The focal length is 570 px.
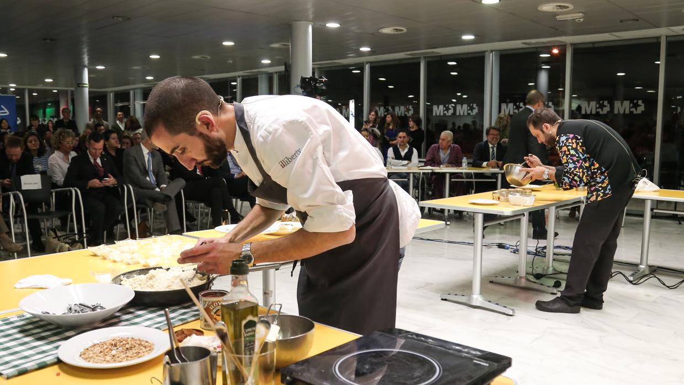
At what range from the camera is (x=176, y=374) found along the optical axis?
86cm

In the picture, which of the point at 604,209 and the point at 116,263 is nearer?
the point at 116,263

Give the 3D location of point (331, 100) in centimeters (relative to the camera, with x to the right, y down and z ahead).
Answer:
(-24, -208, 1278)

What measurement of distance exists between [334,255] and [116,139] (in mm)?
6021

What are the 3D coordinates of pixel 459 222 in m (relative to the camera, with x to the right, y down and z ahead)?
(1.66, 0.42, 7.99)

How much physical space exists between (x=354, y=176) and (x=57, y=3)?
666 cm

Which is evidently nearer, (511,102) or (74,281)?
(74,281)

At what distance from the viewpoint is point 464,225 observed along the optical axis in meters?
7.63

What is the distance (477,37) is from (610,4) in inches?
103

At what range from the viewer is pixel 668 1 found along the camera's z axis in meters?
6.36

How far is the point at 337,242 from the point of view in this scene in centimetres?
132

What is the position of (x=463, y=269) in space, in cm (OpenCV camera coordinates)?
(109, 69, 509)

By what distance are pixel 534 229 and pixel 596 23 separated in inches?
126

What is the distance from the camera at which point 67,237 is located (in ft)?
19.7

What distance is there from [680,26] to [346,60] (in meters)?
5.97

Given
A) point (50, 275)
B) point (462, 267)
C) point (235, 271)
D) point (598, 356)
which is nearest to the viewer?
point (235, 271)

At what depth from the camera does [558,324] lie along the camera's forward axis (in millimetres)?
3652

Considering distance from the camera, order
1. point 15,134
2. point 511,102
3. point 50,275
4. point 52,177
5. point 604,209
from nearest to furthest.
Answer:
point 50,275 < point 604,209 < point 52,177 < point 15,134 < point 511,102

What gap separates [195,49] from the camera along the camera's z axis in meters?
10.1

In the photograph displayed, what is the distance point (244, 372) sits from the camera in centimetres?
87

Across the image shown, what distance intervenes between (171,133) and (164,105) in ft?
0.21

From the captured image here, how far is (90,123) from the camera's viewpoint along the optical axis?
30.0 ft

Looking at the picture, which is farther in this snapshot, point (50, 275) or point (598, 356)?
point (598, 356)
